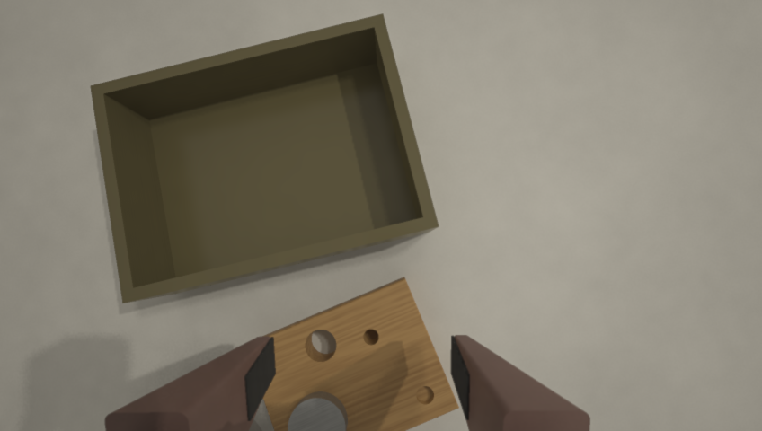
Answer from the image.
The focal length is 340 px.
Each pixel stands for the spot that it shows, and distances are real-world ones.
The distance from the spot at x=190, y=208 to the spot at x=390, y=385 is 14 cm.
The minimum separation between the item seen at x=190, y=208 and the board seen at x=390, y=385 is 2 cm.
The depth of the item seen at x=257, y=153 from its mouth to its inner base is 3 cm.
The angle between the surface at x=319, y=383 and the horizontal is 0°.
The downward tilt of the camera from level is 83°.
